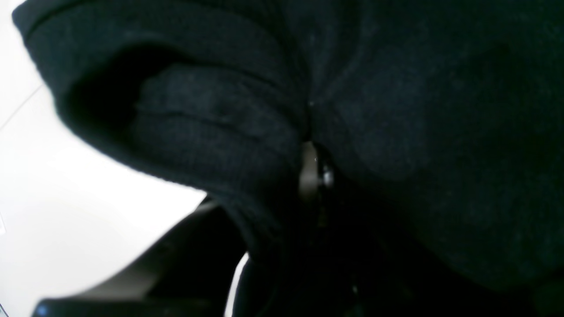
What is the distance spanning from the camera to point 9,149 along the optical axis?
7.36 inches

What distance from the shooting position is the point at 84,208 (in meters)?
0.18

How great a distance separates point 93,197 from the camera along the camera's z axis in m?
0.17

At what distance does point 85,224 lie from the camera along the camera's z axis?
184 millimetres

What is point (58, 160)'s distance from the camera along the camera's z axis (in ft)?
0.56

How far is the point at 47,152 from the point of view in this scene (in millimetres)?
173

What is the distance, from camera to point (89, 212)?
179 mm

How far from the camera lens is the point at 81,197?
17.7cm
